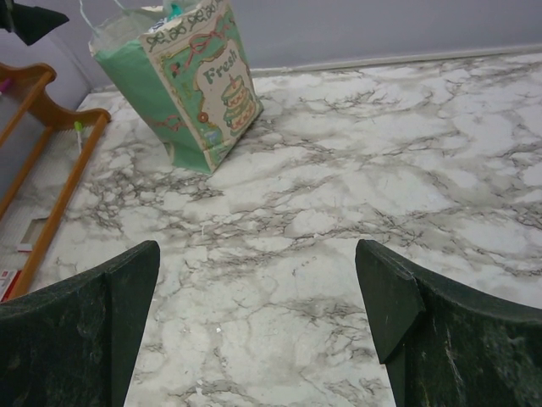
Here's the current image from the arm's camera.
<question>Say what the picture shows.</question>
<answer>The picture shows a gripper's view of a marble-patterned surface with a printed green bag at the back and a brown frame on the left.</answer>
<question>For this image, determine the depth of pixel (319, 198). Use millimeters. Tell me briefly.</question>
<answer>535 millimeters.</answer>
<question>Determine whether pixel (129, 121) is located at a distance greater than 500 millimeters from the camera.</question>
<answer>Yes</answer>
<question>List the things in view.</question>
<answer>A green and cream printed bag, a brown frame, a few small items at the left, a marble-patterned surface, a pale wall and two dark gripper fingers.</answer>
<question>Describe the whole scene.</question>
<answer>A green and cream printed bag stands at the back of a white and grey marble-patterned surface, against a plain pale wall. A brown, wooden-looking frame with a few small items around it is at the left edge. Two dark gripper fingers reach in from the bottom corners, with the middle of the surface largely clear.</answer>
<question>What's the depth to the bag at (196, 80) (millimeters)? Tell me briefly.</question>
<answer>Close to 519 millimeters.</answer>
